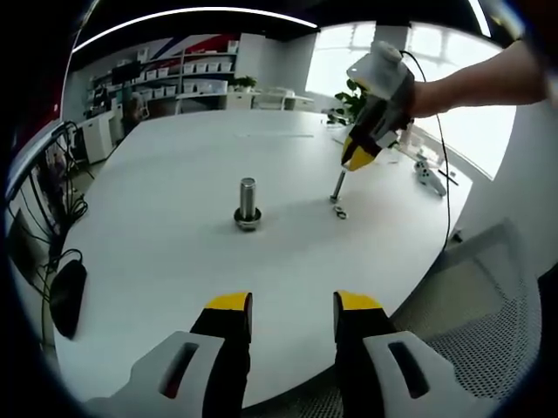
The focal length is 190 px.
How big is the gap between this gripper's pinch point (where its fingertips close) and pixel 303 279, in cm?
8.1

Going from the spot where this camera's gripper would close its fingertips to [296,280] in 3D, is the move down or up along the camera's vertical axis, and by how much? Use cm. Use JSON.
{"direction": "down", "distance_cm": 2.7}

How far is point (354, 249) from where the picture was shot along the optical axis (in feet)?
0.810

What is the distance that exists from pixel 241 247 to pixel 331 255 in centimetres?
11.6

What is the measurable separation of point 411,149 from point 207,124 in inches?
48.24

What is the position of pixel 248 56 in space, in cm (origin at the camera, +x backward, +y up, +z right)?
(-357.2, 420.6, -112.9)

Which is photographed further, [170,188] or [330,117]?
[330,117]

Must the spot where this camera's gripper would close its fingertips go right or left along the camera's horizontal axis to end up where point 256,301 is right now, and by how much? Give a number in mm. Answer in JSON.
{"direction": "left", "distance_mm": 31}

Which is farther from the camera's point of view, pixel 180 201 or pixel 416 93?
pixel 180 201

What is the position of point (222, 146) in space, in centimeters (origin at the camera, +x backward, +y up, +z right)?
(-46.1, 17.8, -18.4)

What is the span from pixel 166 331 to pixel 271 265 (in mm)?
141

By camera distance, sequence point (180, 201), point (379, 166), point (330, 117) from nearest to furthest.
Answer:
point (180, 201)
point (379, 166)
point (330, 117)

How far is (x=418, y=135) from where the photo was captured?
4.017 ft

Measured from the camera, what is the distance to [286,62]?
12.494 feet

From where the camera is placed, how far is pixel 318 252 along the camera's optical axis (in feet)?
0.769

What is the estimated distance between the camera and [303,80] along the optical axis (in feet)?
12.013

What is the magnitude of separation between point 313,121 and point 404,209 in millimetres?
790

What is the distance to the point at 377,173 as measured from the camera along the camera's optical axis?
493 mm

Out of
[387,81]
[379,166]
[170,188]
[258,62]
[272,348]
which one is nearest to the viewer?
[272,348]

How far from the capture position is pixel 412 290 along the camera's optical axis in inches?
7.83

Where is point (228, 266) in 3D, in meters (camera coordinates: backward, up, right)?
(-0.197, -0.062, -0.070)

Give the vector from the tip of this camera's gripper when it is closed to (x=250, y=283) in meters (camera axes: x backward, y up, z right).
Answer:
(-0.061, -0.026, -0.039)

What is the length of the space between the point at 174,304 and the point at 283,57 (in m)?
5.759

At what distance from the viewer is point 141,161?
0.354m

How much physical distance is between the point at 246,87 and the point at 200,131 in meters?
3.043

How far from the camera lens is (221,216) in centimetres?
25.6
